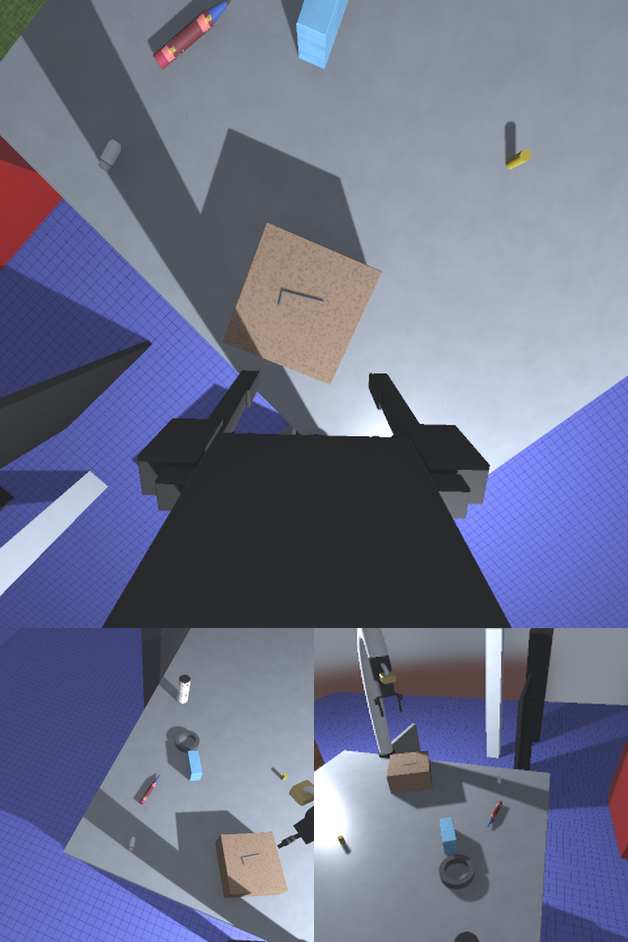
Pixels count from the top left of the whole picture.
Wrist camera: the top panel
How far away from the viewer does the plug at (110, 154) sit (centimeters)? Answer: around 40.8 centimeters
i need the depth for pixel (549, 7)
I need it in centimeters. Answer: around 37.9 centimeters
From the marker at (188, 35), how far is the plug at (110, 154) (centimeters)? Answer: around 22.3 centimeters
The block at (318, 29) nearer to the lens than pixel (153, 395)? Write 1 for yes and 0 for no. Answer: 1
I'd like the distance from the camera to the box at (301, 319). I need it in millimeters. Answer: around 369 millimeters
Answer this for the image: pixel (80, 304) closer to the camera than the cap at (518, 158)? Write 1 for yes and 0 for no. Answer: 0
